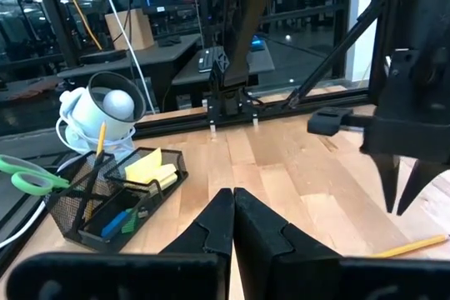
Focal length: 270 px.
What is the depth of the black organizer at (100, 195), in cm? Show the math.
Physical size ≈ 14.8 cm
Edge pixels: (81, 157), (148, 218)
Size in pixels = √((148 - 81)² + (218 - 157)²) = 91 px
Depth = focal length × physical size / size in pixels = 270 × 14.8 / 91 = 43.9 cm
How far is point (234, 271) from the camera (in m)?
0.316
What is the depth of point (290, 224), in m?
0.073
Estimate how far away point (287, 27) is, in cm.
311.2
